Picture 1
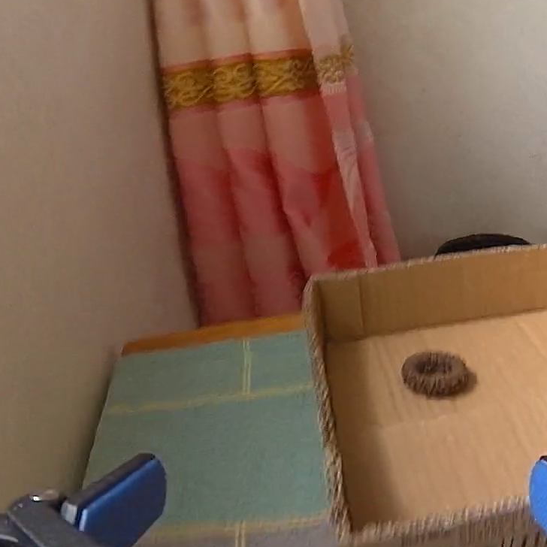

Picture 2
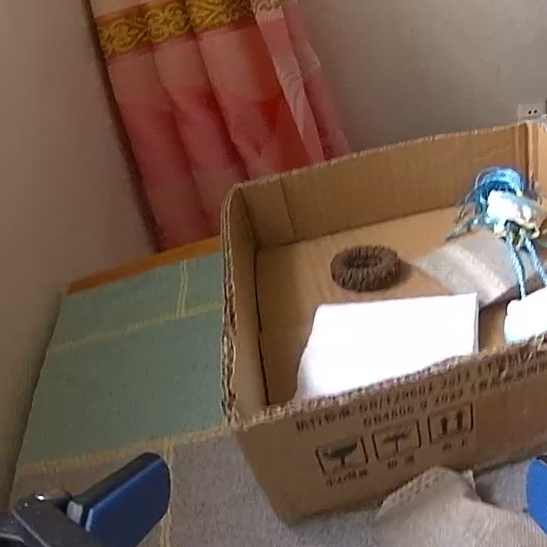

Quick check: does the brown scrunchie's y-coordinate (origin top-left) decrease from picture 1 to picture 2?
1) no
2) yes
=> 2
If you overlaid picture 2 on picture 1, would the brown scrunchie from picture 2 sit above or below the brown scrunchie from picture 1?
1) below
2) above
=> 2
